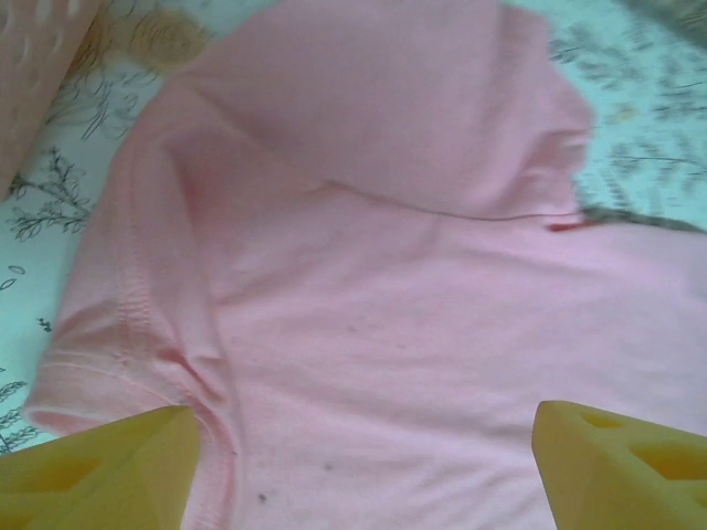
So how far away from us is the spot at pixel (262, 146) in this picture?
~0.183 meters
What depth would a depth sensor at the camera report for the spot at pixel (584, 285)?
~0.239 meters
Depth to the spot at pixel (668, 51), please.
~0.294 meters
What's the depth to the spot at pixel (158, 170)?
~0.167 meters
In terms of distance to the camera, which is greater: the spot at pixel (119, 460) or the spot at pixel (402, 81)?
The spot at pixel (402, 81)
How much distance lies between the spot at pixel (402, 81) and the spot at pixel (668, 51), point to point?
~0.216 meters
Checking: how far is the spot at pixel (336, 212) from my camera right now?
~0.192 meters
